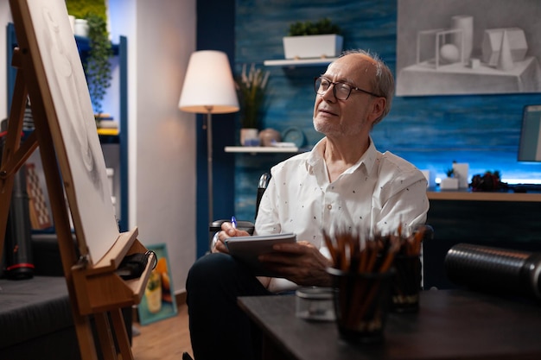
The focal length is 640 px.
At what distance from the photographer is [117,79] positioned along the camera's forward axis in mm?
4066

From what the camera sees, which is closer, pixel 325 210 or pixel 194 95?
pixel 325 210

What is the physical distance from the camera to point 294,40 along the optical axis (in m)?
4.06

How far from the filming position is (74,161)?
1.52m

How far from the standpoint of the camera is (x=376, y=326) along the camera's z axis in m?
1.04

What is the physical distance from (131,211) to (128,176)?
0.70 ft

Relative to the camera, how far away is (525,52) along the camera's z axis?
149 inches

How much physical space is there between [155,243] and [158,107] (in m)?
0.88

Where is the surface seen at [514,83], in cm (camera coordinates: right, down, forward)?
(144, -57, 380)

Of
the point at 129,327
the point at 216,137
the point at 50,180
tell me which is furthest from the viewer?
the point at 216,137

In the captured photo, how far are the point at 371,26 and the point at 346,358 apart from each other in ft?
11.3

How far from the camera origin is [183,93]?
13.5ft

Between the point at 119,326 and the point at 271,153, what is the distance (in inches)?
104

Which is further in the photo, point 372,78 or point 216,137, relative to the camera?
point 216,137

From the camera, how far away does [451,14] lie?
3.93 m

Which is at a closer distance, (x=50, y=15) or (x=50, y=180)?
(x=50, y=180)

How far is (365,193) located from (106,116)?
2251mm

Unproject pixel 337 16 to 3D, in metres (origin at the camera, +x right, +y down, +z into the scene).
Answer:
(0.44, -1.07, 4.20)

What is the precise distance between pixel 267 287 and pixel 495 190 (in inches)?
71.8

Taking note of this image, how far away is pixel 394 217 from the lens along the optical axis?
2072 mm

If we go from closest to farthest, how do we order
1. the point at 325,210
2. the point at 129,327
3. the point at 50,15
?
the point at 50,15 → the point at 325,210 → the point at 129,327

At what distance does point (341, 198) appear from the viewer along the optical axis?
219 cm

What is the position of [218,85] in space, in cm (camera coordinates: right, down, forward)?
(-33, -59, 405)
